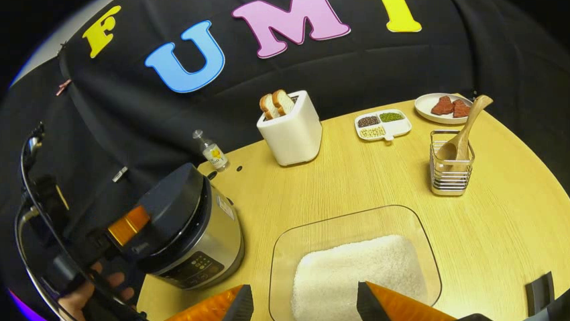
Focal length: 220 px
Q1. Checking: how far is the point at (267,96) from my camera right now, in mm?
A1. About 581 millimetres

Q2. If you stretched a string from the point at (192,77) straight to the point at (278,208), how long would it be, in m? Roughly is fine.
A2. About 0.68 metres

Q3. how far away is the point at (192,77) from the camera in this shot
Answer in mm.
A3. About 748 millimetres

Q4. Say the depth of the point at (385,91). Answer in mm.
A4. About 779 millimetres

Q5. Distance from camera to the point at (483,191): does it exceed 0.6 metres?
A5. No

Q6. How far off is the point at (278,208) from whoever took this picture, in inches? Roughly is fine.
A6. About 20 inches

